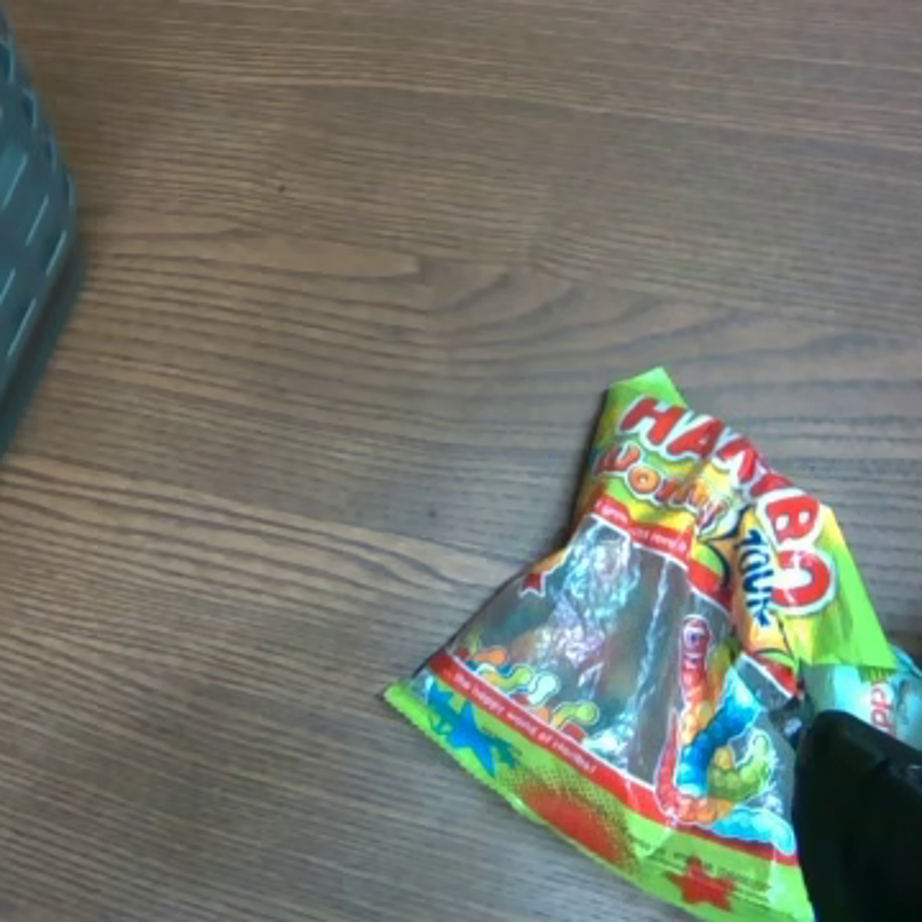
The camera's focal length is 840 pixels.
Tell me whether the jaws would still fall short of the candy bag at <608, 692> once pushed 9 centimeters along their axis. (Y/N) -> Y
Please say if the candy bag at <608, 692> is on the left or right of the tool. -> right
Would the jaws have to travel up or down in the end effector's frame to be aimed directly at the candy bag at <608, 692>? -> down
